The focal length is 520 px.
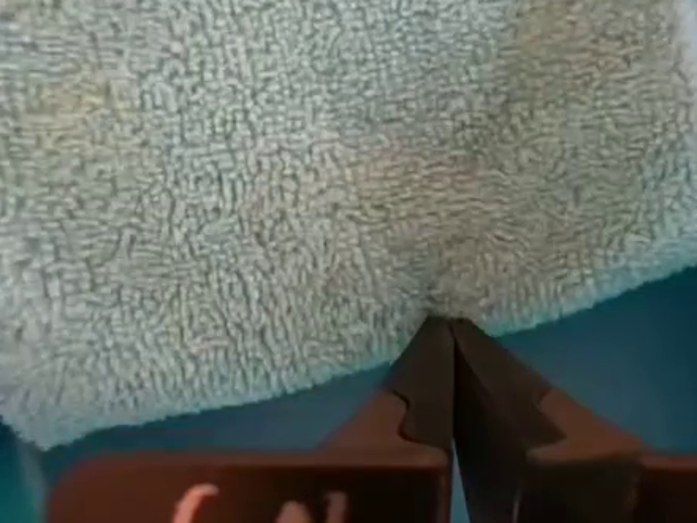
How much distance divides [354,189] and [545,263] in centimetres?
4.6

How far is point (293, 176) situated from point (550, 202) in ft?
0.183

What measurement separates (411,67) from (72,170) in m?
0.071

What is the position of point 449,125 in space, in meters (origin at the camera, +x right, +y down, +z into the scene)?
(0.022, -0.029, 0.109)

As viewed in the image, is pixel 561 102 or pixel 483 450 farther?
pixel 561 102

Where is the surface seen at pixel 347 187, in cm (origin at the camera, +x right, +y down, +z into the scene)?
(0.0, -1.6, 10.9)

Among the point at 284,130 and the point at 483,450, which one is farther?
the point at 284,130

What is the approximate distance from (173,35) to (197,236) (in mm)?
40

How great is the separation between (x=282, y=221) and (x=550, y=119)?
0.201ft

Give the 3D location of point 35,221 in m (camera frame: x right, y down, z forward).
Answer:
(-0.061, -0.008, 0.106)

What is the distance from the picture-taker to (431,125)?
4.27 inches

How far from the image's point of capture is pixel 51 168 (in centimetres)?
10.5

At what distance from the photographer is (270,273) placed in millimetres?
111

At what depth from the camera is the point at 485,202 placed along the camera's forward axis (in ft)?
0.365

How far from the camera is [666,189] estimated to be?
0.340ft

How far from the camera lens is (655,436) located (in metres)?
0.115

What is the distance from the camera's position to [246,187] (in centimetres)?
10.8

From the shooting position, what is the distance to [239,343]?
0.112 m

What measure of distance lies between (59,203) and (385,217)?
0.065m

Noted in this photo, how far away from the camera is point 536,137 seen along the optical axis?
0.355 ft
